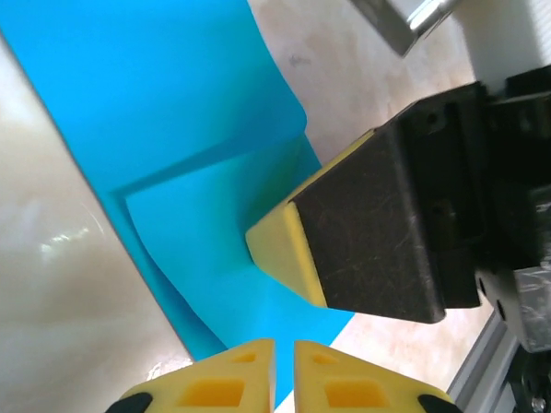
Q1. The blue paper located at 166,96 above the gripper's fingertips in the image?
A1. Yes.

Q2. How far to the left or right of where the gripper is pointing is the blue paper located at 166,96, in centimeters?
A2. 4.3 centimeters left.

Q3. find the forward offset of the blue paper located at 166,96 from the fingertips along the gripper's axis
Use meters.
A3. 0.066 meters.

